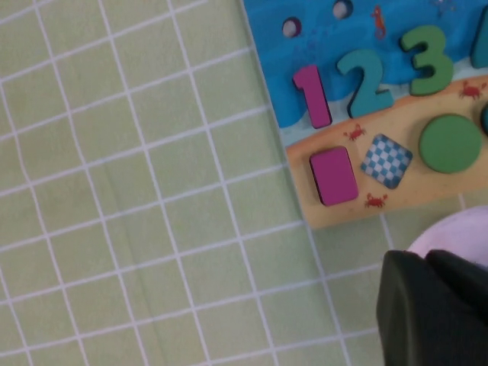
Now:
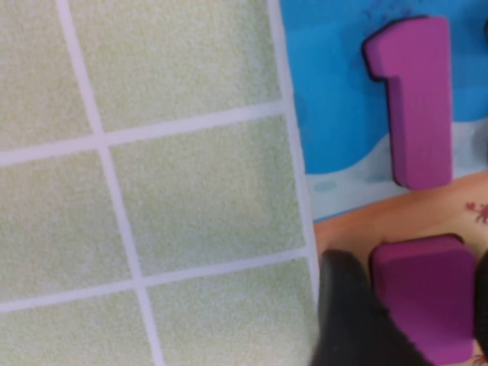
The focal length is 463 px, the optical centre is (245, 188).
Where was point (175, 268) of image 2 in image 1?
[236, 175]
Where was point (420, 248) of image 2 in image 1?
[324, 150]
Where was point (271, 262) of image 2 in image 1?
[273, 169]
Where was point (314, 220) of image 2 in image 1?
[285, 146]
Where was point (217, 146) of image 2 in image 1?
[247, 123]
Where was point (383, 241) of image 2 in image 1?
[313, 153]
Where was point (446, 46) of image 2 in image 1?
[317, 74]
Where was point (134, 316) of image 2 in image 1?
[221, 197]
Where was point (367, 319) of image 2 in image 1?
on the gripper
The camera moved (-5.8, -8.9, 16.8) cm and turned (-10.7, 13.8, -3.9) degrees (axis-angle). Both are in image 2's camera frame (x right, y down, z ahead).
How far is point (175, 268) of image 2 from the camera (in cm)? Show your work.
In image 1: (236, 175)
Lens distortion: small
Without the rotation = (236, 175) rotated by (10.7, -13.8, 3.9) degrees = (124, 80)
Shift in y = 80 - 268 = -188 px
Pixels from centre = 80 - 188 = -108 px
Depth = (focal length * move down - pixels from centre * move ahead) / shift = (463 * (-8.9) - (-108) * 16.8) / (-188) = (-4120.7 - (-1814.4)) / (-188) = -2306.3 / (-188) = 12.3 cm
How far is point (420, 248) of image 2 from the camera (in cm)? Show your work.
In image 1: (324, 150)
Lens distortion: small
Without the rotation = (324, 150) rotated by (10.7, -13.8, 3.9) degrees = (218, 63)
Shift in x = 218 - 420 = -202 px
Pixels from centre = 218 - 245 = -27 px
Depth = (focal length * move right - pixels from centre * move ahead) / shift = (463 * (-5.8) - (-27) * 16.8) / (-202) = (-2685.4 - (-453.6)) / (-202) = -2231.8 / (-202) = 11.0 cm
